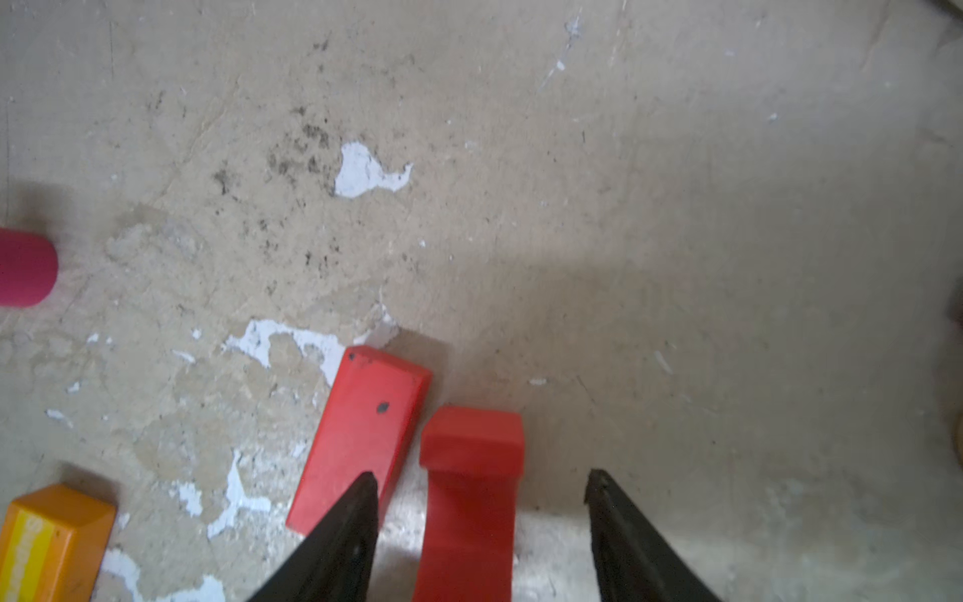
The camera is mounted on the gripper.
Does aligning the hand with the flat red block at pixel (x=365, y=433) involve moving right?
No
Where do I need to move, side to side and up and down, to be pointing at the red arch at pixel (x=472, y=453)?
Left: 0.1 centimetres, up: 0.9 centimetres
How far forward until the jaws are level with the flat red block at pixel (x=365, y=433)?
Roughly 2.0 centimetres
